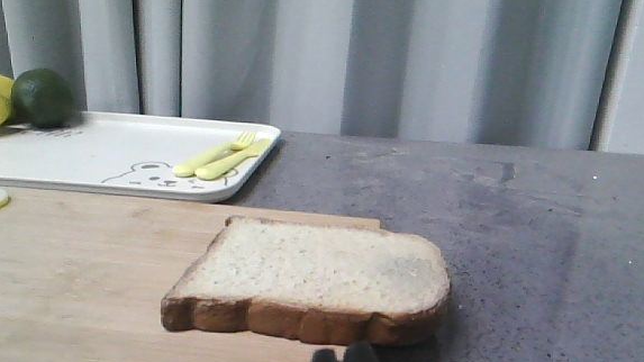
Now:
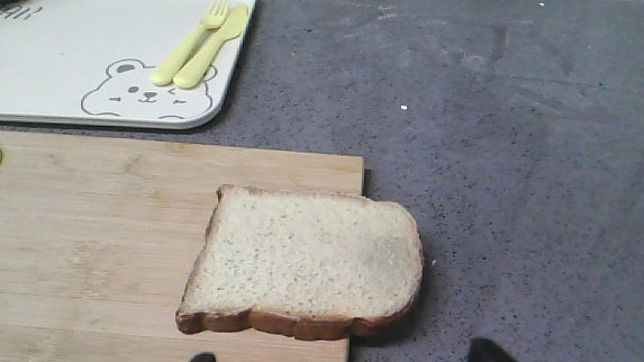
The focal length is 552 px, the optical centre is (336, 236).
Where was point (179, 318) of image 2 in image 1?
[165, 303]
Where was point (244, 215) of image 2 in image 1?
[253, 235]
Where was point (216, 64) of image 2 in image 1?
[237, 168]
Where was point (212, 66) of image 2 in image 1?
[234, 169]
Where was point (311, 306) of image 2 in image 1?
[322, 301]
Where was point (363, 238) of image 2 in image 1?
[382, 258]
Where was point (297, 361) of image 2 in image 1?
[300, 361]
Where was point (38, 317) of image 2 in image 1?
[1, 309]
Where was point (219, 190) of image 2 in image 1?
[228, 219]
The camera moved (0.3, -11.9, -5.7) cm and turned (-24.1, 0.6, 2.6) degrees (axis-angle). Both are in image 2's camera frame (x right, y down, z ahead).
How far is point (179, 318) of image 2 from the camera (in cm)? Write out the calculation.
Match in image 1: (165, 303)
Lens distortion: small
Corrected for the turn = (165, 303) rotated by (24.1, -0.6, -2.6) degrees = (150, 74)
Shift in y = 74 - 318 = -244 px
Pixels from centre = 74 - 236 = -162 px
Depth = (focal length × move down - pixels from centre × move ahead) / shift = (552 × (-11.9) - (-162) × (-5.7)) / (-244) = (-6568.8 - 923.4) / (-244) = -7492.2 / (-244) = 30.7 cm
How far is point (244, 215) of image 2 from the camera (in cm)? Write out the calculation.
Match in image 1: (253, 235)
Lens distortion: small
Corrected for the turn = (253, 235) rotated by (24.1, -0.6, -2.6) degrees = (233, -8)
Shift in y = -8 - 215 = -223 px
Pixels from centre = -8 - 236 = -244 px
Depth = (focal length × move down - pixels from centre × move ahead) / shift = (552 × (-11.9) - (-244) × (-5.7)) / (-223) = (-6568.8 - 1390.8) / (-223) = -7959.6 / (-223) = 35.7 cm
